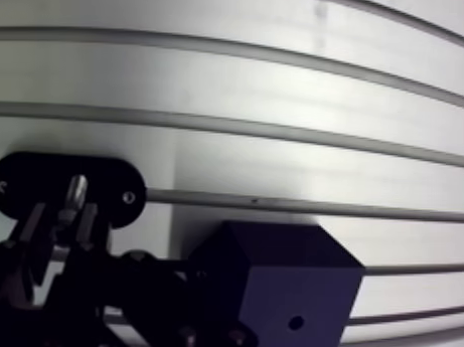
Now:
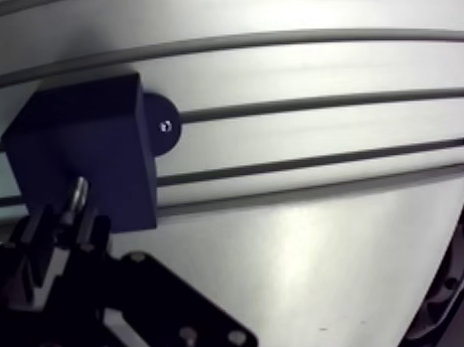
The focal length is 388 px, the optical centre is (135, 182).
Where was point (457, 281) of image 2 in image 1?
out of view
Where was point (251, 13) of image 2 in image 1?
[406, 192]
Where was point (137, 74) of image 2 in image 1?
[321, 227]
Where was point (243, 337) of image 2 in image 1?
on the gripper
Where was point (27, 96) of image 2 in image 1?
[216, 221]
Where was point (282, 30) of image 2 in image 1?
[419, 209]
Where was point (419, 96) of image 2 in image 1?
out of view
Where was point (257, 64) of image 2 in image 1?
[397, 234]
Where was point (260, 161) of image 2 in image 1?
[371, 314]
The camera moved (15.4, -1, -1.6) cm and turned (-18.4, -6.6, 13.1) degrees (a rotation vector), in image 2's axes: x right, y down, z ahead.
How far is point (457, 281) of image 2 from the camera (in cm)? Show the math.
Same point in image 1: out of view, so can't triangulate
Depth by eye ≈ 32.3 cm
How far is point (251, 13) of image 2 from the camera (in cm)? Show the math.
Same point in image 1: (406, 192)
Lens distortion: too large to triangulate
Depth by eye ≈ 22.2 cm
